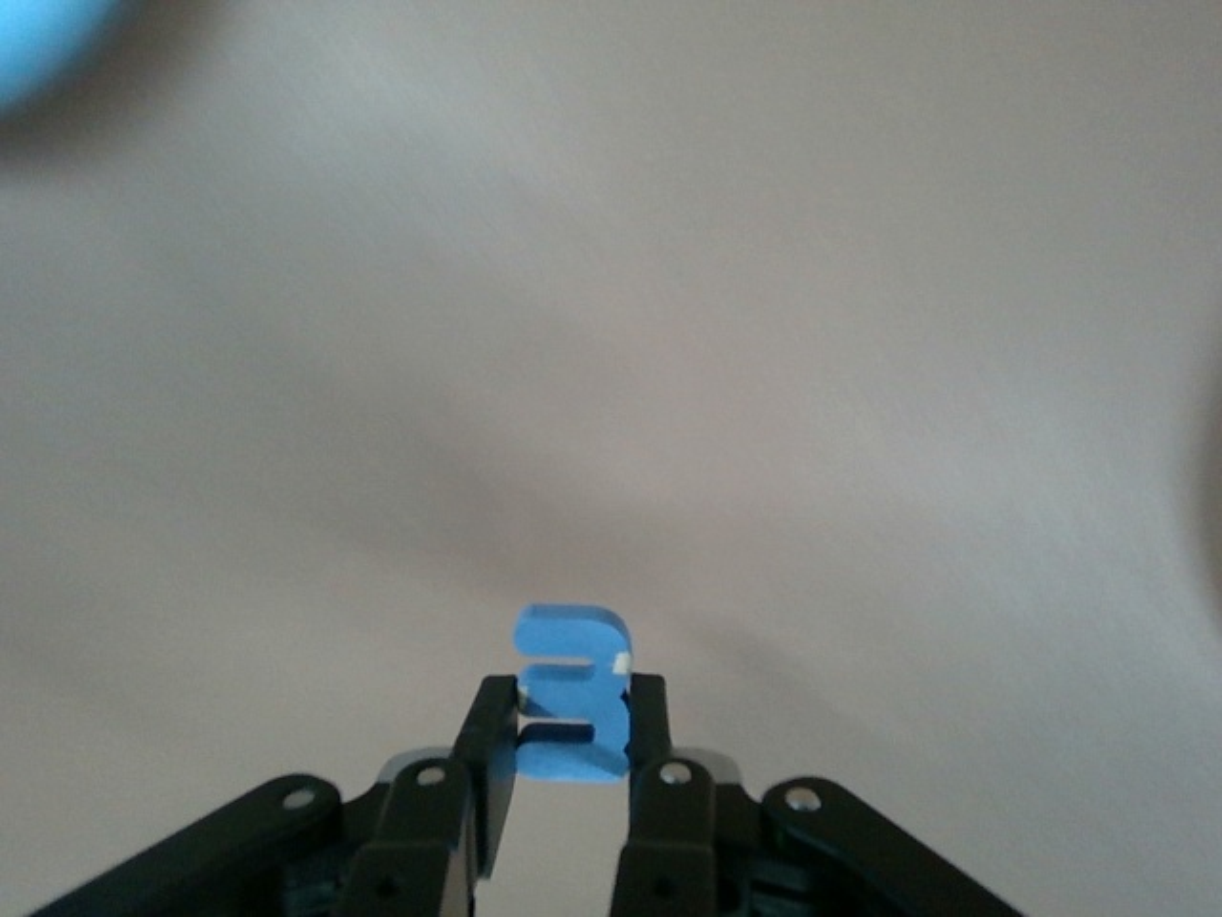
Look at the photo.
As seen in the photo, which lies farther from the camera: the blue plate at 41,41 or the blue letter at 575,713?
The blue plate, by depth.
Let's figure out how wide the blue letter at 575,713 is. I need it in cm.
Just about 2.1cm.
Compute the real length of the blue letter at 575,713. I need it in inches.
It measures roughly 1.4in.
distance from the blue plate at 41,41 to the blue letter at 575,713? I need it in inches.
It's about 9.1in.
